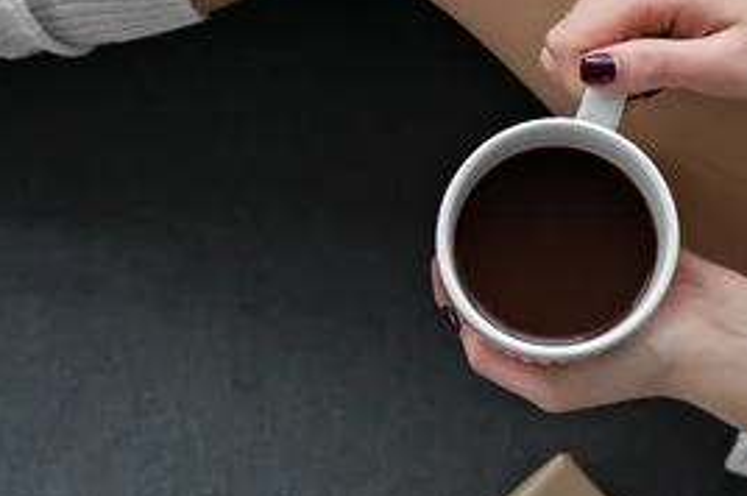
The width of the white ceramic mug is 8.7 centimeters.
